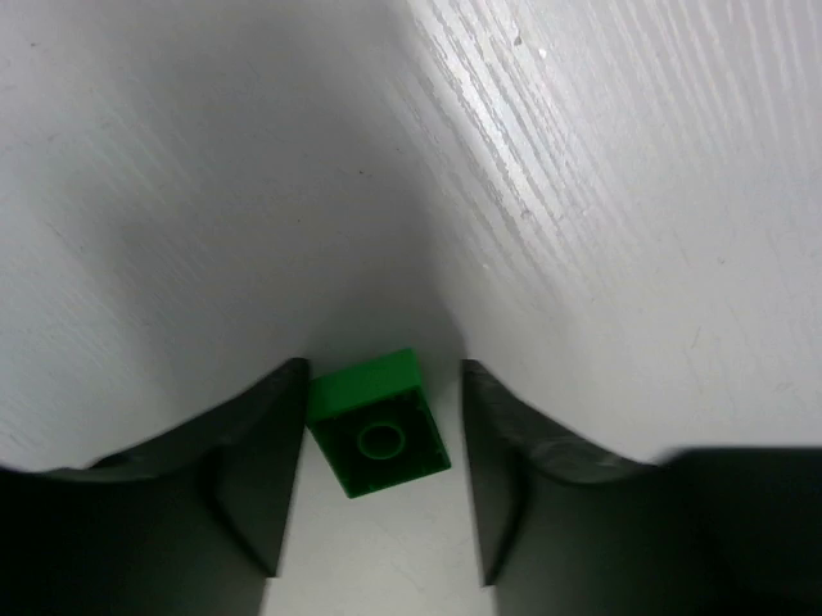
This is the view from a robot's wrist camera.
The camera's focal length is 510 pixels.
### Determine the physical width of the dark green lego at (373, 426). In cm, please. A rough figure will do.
3 cm, roughly.

